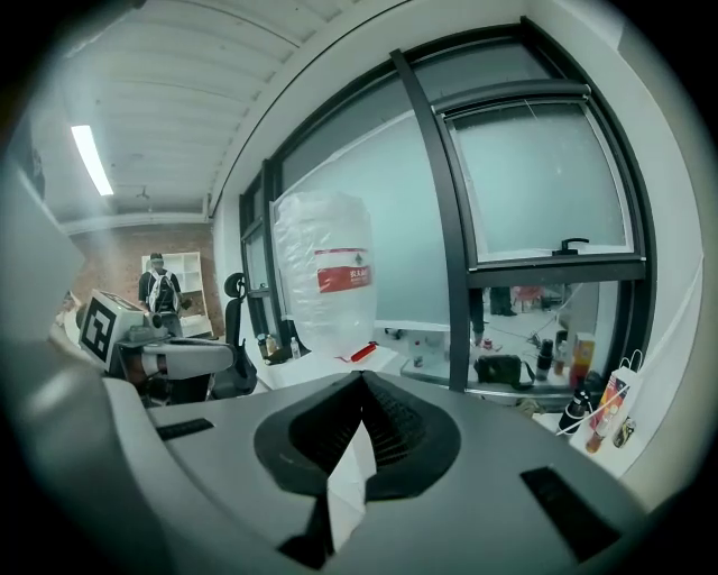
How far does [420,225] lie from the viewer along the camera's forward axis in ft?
2.582

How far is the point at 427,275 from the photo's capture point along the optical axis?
0.804 meters

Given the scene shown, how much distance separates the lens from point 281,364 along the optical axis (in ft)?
4.781

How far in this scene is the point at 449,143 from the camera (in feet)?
1.909

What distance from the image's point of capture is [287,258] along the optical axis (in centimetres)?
40.7

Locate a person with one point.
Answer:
(164, 291)

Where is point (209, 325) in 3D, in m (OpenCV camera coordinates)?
(-2.617, 0.623, 2.280)

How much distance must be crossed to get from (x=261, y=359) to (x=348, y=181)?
1.825 meters

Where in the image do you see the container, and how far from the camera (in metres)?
(324, 270), 0.387 metres

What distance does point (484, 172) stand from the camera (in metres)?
0.569

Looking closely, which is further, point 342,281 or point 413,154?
point 413,154

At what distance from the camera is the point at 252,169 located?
1673 millimetres

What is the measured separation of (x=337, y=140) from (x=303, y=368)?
1.535 m

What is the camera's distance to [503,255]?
0.579m

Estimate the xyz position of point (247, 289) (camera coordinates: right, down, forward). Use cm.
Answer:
(-167.8, 0.6, 219.7)

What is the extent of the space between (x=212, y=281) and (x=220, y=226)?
111.8 cm

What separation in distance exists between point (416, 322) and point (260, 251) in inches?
78.32

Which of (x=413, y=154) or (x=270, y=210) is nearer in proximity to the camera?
(x=413, y=154)

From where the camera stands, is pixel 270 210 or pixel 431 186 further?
pixel 270 210
